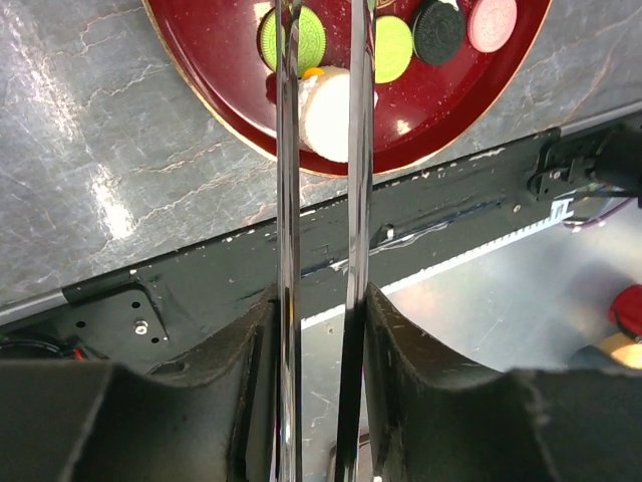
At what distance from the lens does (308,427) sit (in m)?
0.48

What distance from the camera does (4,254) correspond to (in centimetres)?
25.7

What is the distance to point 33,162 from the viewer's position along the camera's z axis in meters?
0.24

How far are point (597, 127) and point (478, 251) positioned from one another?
188 millimetres

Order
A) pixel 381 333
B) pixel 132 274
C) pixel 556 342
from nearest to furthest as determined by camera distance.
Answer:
pixel 381 333, pixel 132 274, pixel 556 342

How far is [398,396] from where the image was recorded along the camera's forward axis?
0.08 meters

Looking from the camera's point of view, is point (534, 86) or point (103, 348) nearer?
point (103, 348)

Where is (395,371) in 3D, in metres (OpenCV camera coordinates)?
(0.015, 0.028, 0.084)

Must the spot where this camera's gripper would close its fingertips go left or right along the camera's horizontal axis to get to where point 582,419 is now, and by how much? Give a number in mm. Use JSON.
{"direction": "right", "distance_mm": 23}

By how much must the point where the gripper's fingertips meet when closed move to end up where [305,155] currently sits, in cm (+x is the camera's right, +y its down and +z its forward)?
(-1.4, -8.5, 14.6)

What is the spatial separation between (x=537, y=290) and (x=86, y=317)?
1.782 feet

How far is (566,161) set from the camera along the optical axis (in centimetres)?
43.0

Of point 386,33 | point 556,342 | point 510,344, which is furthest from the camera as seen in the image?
point 556,342

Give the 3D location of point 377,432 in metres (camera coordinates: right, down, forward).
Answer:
(0.014, 0.054, 0.111)

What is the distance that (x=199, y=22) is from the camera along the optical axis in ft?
0.77

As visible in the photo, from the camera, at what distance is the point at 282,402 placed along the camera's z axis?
0.11m

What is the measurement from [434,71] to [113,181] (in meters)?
0.26

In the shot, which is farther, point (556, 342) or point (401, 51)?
point (556, 342)

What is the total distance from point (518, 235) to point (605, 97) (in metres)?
0.17

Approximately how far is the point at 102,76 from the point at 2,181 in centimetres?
8.9

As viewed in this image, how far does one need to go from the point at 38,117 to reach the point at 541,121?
430mm

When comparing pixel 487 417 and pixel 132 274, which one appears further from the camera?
pixel 132 274

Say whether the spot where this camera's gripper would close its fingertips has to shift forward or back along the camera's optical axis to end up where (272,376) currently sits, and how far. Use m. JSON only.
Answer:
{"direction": "back", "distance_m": 0.031}

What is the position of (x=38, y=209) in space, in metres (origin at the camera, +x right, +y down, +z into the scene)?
(-0.187, -0.021, 0.252)

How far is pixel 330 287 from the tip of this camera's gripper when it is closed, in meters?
0.24

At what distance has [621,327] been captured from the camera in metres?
0.64

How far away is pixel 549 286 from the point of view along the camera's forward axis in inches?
22.05
